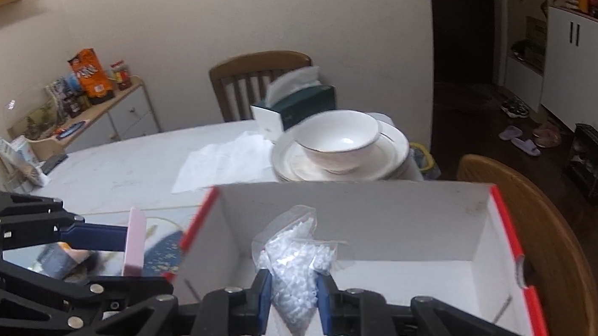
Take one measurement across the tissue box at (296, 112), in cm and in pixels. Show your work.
Physical size ≈ 15.7 cm
Edge pixels: (257, 124), (335, 101)
Apparent size = sqrt((335 - 257)^2 + (124 - 101)^2) = 81 px
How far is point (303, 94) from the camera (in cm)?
55.4
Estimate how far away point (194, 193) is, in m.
0.500
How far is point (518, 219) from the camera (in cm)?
35.8
